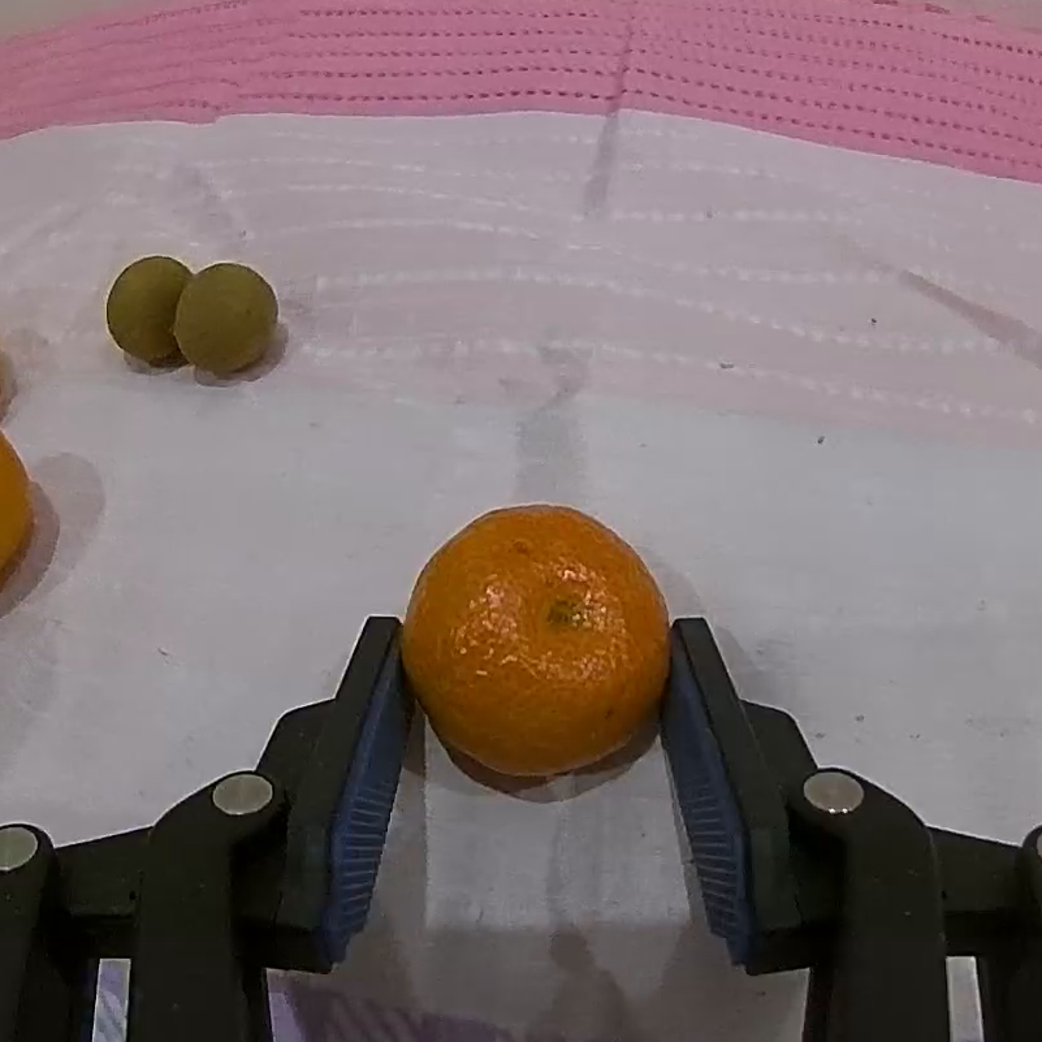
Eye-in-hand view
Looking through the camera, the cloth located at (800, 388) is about 16.4 cm away.
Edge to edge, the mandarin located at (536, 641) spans 3.6 cm.
